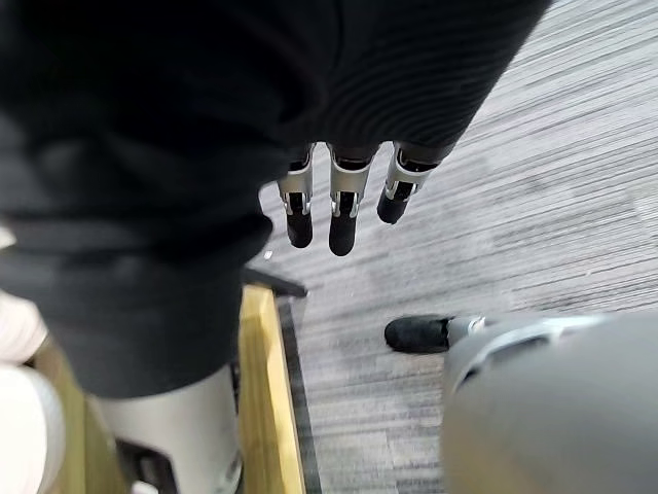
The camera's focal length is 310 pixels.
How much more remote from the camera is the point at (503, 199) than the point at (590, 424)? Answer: approximately 41.9 centimeters
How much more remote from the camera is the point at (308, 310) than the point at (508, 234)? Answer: approximately 10.4 centimeters
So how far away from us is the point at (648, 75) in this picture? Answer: approximately 46.4 centimeters
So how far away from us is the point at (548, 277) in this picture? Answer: approximately 46.7 centimeters
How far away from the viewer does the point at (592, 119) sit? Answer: approximately 48.4 centimeters
